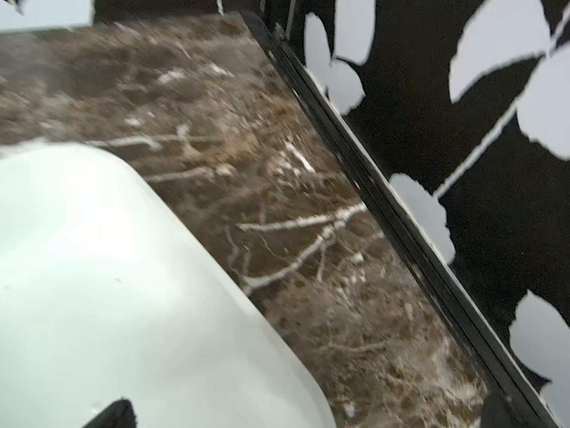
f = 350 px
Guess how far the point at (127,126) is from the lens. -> About 32.4 cm.
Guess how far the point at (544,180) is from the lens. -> About 24.8 cm.
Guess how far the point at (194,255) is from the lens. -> About 19.6 cm.
